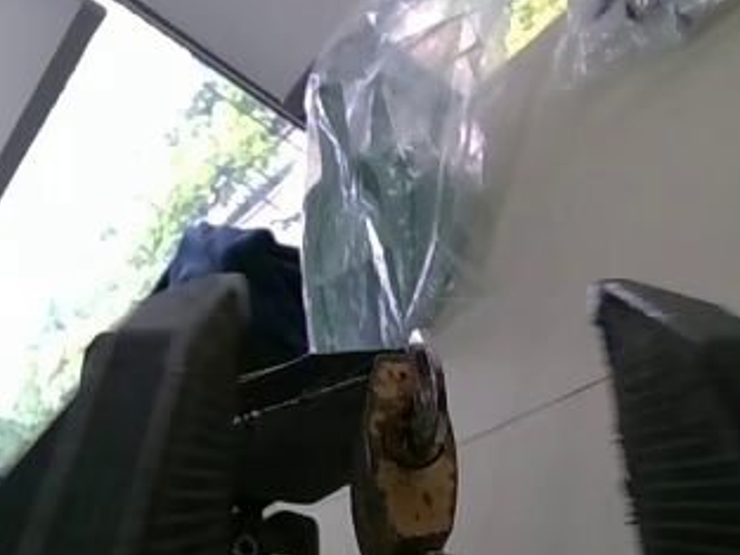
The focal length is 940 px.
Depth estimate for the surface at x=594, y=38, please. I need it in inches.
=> Approx. 20.6 in
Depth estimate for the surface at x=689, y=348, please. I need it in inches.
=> Approx. 3.2 in
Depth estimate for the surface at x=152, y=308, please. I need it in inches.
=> Approx. 3.5 in
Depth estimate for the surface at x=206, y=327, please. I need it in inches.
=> Approx. 3.3 in
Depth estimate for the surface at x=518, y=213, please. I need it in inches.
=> Approx. 21.7 in
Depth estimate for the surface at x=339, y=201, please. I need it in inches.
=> Approx. 24.6 in
